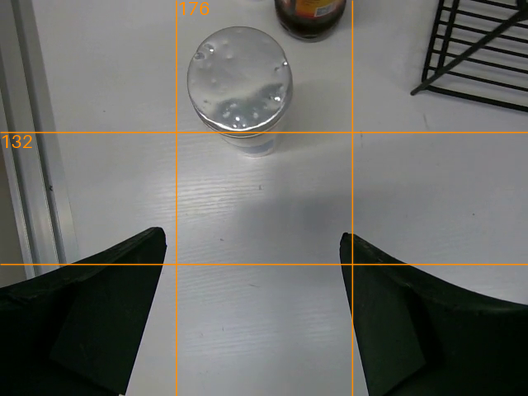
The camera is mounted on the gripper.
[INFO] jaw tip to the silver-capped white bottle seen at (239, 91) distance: 8 centimetres
